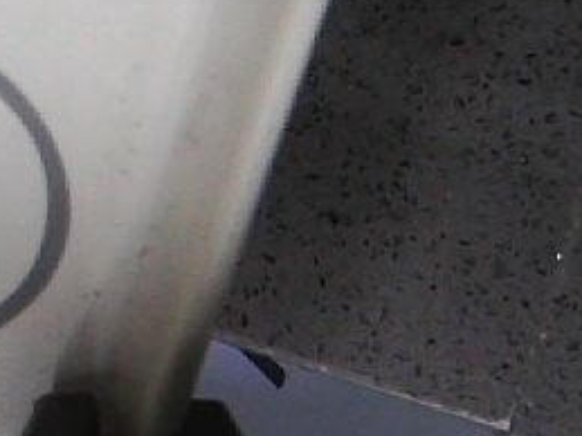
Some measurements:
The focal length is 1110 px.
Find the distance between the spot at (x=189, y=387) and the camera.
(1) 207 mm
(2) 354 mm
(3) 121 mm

3

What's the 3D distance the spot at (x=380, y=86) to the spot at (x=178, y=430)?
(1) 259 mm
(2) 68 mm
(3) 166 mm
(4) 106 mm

3

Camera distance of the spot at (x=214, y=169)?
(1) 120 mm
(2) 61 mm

1

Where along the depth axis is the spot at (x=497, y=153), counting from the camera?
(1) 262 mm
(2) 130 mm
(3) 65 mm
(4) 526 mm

1

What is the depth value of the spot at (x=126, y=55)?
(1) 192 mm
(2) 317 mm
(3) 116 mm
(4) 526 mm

3

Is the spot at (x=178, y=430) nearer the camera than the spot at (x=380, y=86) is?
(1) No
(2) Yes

2

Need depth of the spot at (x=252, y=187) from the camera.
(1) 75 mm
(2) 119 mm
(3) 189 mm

2

